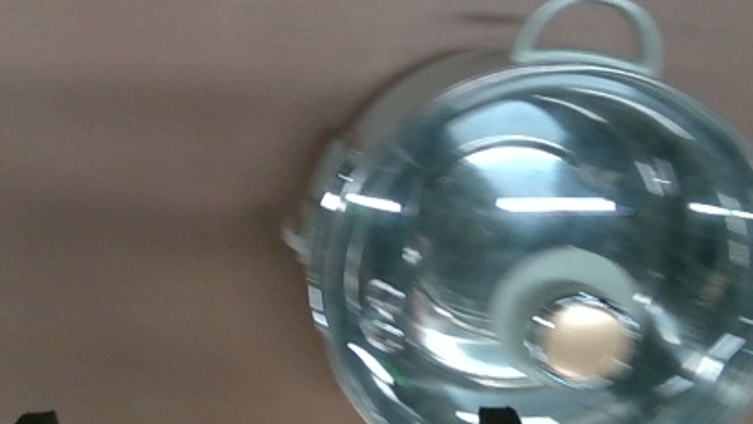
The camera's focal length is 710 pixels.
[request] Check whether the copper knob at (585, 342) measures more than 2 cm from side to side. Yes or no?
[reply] Yes
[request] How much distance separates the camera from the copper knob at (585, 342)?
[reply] Depth: 317 mm.
